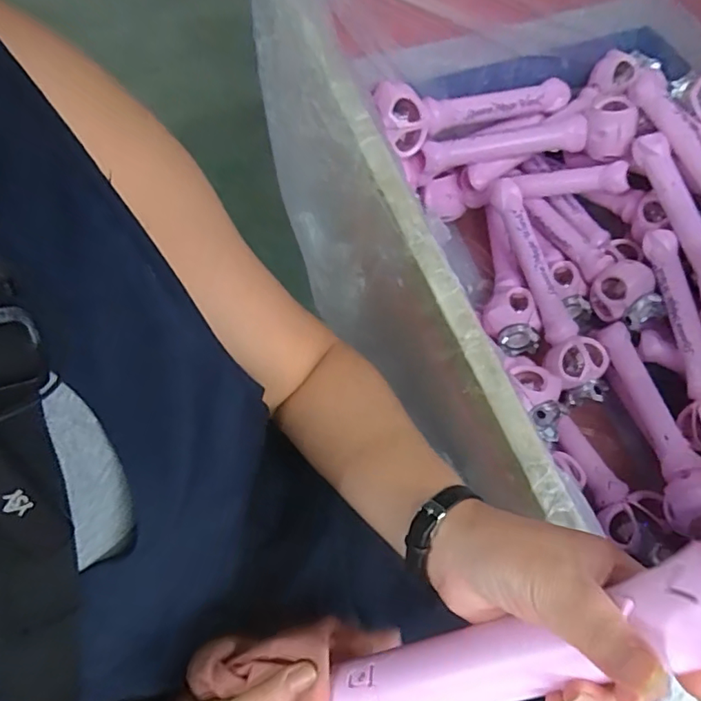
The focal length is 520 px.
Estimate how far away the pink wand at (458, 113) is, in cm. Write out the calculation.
Edges: (373, 104), (571, 99)
True span ≈ 29.1 cm
Apparent span = √((571 − 373)² + (104 − 99)²) = 198 px
Distance from the camera = focal length × true span / apparent span = 520 × 29.1 / 198 = 76.4 cm
